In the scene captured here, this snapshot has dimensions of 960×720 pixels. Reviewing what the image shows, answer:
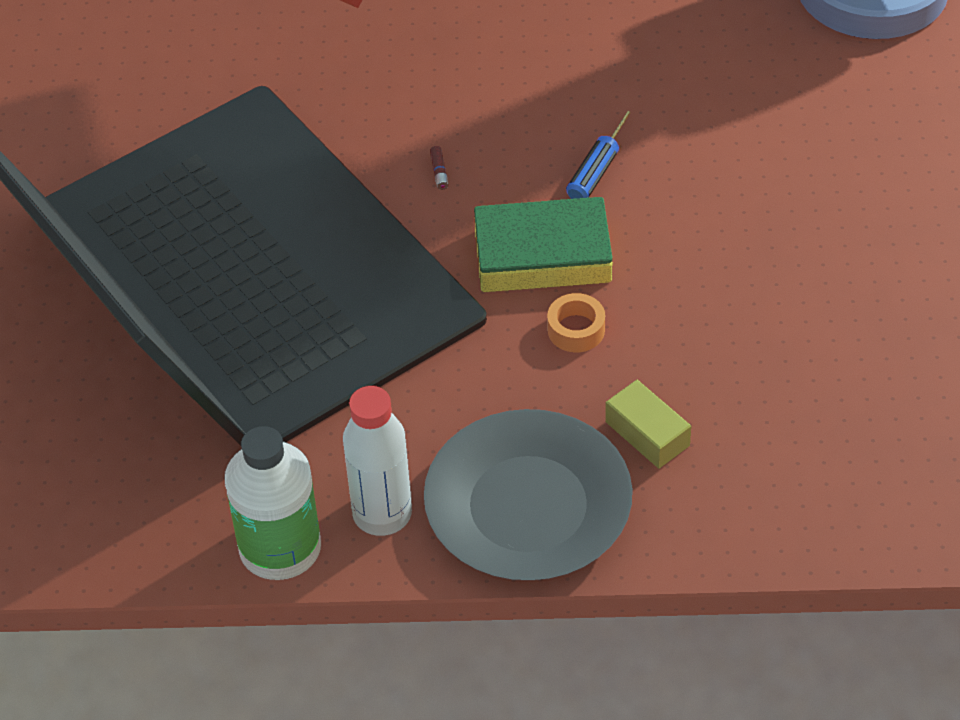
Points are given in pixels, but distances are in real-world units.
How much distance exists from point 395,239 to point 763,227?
0.314 m

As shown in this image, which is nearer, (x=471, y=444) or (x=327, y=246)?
(x=471, y=444)

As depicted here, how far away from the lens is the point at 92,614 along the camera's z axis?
1.741 meters

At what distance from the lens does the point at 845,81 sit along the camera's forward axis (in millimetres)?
2062

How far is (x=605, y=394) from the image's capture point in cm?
184.9

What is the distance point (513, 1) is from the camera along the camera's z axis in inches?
84.23

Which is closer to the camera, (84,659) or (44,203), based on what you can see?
(44,203)

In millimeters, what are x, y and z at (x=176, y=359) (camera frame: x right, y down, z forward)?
(-233, 0, 1761)

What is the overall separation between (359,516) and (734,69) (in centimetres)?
59.1

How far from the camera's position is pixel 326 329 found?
6.178 feet

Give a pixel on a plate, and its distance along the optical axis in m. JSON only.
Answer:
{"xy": [528, 494], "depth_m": 1.785}

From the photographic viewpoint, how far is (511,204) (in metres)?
1.939

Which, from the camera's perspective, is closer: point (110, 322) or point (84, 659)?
point (110, 322)

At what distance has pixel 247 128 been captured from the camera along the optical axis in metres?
2.030

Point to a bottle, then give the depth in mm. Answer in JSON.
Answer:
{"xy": [376, 464], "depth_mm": 1697}

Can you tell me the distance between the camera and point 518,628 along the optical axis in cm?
243.3

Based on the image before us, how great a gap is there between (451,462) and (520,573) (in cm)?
11.8

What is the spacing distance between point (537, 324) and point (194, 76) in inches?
16.92

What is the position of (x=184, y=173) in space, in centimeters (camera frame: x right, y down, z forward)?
(-25.7, -16.2, 199.7)
